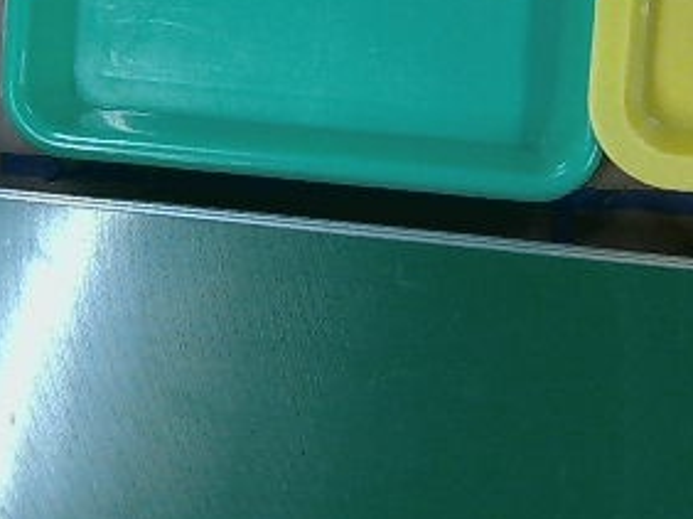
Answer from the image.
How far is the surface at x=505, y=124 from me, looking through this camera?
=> 0.482 metres
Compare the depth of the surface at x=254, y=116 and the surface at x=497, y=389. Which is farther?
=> The surface at x=254, y=116
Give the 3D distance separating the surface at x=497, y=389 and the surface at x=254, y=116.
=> 0.161 metres
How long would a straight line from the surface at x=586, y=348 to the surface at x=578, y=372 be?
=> 0.010 metres
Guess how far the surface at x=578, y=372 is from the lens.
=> 0.425 metres
